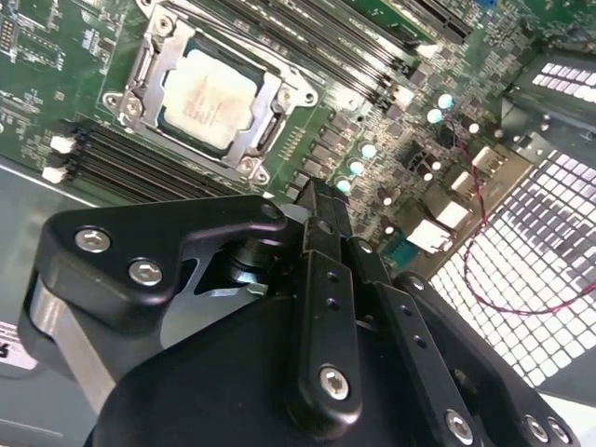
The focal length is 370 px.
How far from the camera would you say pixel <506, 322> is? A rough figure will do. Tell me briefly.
The depth of pixel <506, 322> is 7 inches.

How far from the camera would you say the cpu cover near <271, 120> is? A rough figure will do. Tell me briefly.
The depth of the cpu cover near <271, 120> is 8 inches.

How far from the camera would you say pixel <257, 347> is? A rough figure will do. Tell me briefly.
The depth of pixel <257, 347> is 3 inches.

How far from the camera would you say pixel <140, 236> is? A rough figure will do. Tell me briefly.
The depth of pixel <140, 236> is 3 inches.

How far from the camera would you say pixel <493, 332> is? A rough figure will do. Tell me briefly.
The depth of pixel <493, 332> is 7 inches.

